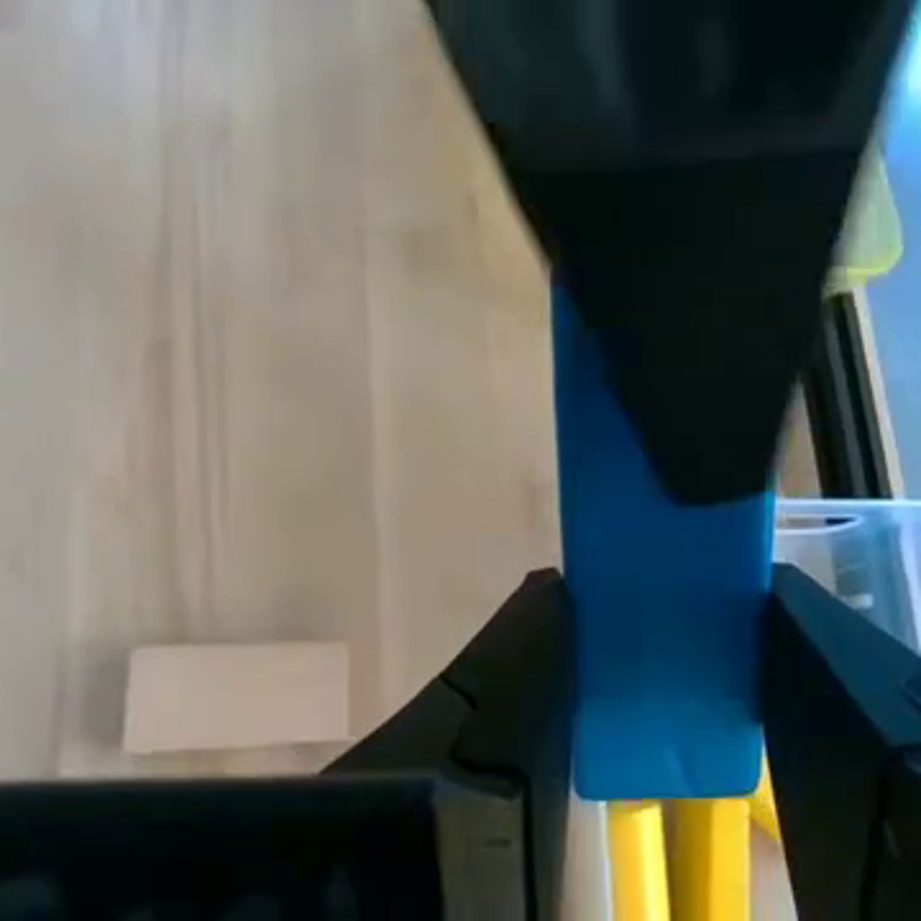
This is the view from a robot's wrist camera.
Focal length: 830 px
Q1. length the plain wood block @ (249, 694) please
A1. 6.0 cm

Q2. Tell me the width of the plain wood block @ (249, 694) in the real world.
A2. 2.9 cm

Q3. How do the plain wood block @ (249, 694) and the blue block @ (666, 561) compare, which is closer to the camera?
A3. The blue block

